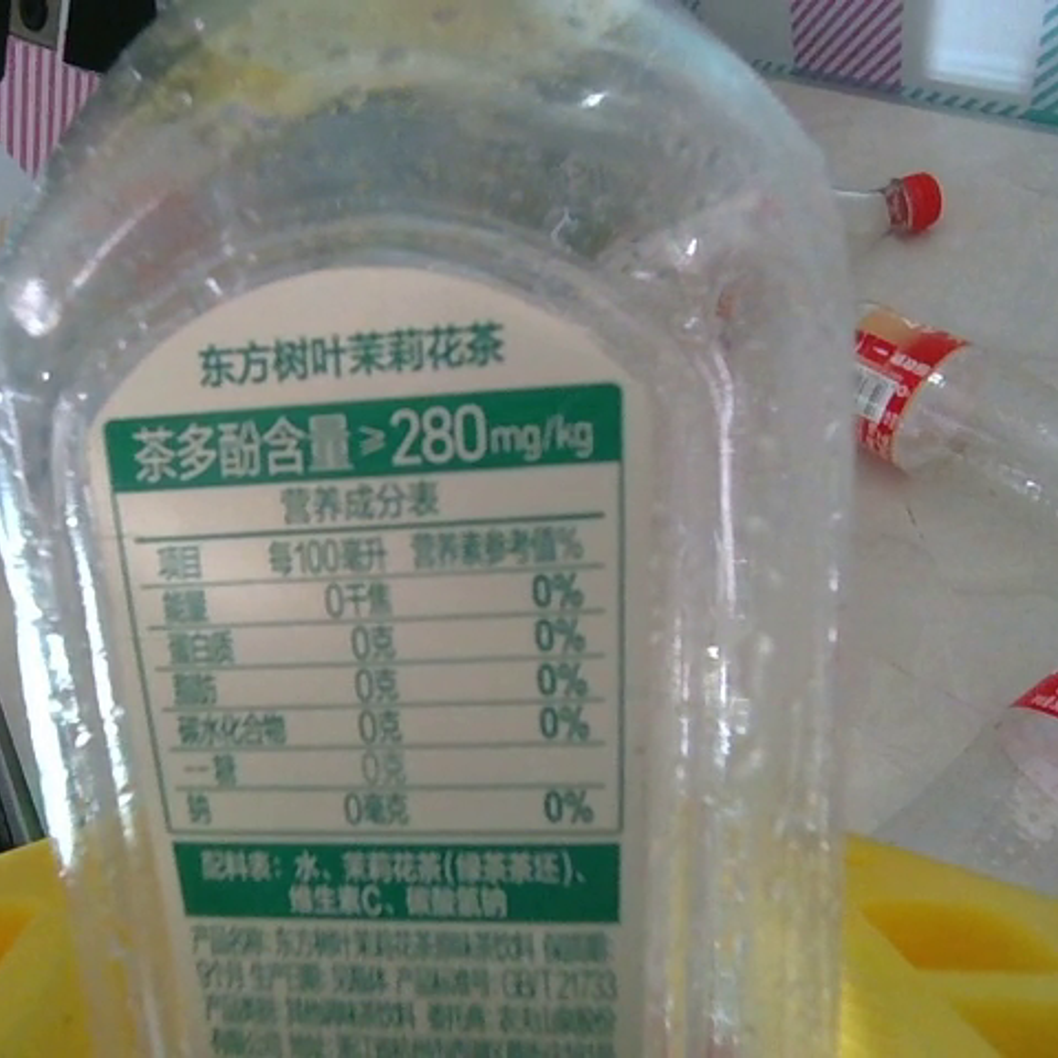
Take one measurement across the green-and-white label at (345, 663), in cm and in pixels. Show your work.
Actual span ≈ 3.4 cm
Opposite edges: (116, 665), (632, 662)
Span in pixels = √((632 - 116)² + (665 - 662)²) = 516 px
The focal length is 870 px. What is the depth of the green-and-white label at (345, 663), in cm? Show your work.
Distance = focal length · actual span / span in pixels = 870 · 3.4 / 516 = 5.7 cm
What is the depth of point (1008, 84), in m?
0.524
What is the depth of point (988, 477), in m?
0.369
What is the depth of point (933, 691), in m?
0.356
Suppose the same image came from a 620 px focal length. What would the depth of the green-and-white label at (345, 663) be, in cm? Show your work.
Distance = focal length · actual span / span in pixels = 620 · 3.4 / 516 = 4.1 cm
